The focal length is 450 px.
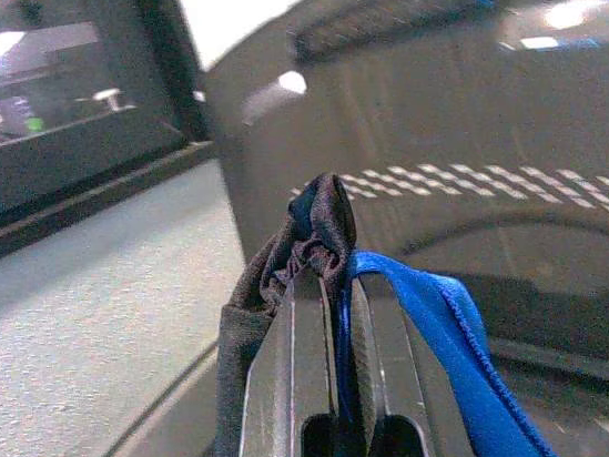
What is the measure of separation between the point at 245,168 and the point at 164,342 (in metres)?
0.304

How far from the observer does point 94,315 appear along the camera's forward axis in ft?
1.747

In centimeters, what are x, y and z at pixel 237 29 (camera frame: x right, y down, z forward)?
(-5.8, -17.5, 38.4)

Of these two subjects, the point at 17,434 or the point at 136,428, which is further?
the point at 17,434

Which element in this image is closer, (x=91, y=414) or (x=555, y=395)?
(x=555, y=395)

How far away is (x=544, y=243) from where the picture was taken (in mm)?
295

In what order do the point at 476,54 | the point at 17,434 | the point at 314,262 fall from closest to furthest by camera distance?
the point at 314,262
the point at 476,54
the point at 17,434

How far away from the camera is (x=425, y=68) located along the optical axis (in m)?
0.287

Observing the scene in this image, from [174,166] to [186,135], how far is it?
0.170 ft

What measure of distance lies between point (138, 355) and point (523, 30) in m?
0.542

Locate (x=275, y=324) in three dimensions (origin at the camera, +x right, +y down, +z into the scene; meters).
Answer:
(-0.006, 0.018, 0.085)

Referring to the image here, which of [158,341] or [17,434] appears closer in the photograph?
[17,434]

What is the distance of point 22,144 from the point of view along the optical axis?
0.459 metres

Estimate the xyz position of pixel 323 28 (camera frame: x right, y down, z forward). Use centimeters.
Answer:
(1.3, -14.5, 32.0)

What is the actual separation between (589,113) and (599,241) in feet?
0.257

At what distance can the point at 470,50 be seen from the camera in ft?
0.875

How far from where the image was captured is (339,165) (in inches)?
14.43

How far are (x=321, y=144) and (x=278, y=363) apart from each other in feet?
1.008

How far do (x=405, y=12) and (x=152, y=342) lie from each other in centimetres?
49.8

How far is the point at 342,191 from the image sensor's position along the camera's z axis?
0.118 metres

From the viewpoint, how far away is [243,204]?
0.450 metres

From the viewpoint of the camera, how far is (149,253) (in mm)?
584

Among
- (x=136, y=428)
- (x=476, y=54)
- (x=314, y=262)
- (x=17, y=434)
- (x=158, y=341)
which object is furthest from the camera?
(x=158, y=341)
